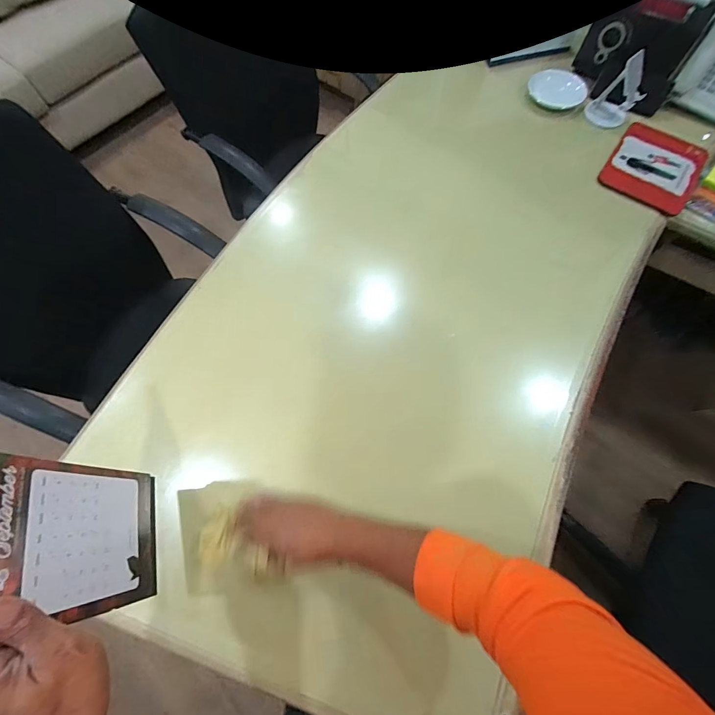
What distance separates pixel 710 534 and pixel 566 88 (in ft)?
3.72

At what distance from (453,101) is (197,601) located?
1.29 metres

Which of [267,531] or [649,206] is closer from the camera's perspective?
[267,531]

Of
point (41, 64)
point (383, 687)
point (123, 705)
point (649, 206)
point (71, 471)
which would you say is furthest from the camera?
point (41, 64)

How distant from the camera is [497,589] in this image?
1.086 feet

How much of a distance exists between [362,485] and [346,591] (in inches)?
6.00

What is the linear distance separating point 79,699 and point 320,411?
0.43m

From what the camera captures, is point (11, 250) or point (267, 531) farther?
point (11, 250)

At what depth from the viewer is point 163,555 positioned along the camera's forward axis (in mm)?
520

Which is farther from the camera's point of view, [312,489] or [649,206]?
[649,206]

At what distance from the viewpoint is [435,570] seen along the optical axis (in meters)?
0.38

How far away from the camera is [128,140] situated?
72.08 inches

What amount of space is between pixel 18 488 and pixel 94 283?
31.27 inches

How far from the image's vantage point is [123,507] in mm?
410

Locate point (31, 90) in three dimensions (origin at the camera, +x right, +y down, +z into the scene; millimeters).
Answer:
(-1393, -1142, 1498)

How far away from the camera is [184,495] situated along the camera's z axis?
550 millimetres

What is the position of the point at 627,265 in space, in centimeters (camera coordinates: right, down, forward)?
(54.5, -18.7, 70.8)

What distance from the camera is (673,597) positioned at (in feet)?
3.29

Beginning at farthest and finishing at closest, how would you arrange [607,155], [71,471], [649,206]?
[607,155]
[649,206]
[71,471]

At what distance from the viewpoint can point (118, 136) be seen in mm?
1844

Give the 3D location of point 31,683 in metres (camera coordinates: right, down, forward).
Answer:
(-0.233, 0.234, 0.251)

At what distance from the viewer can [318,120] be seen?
4.153 feet

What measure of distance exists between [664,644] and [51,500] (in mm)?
1587
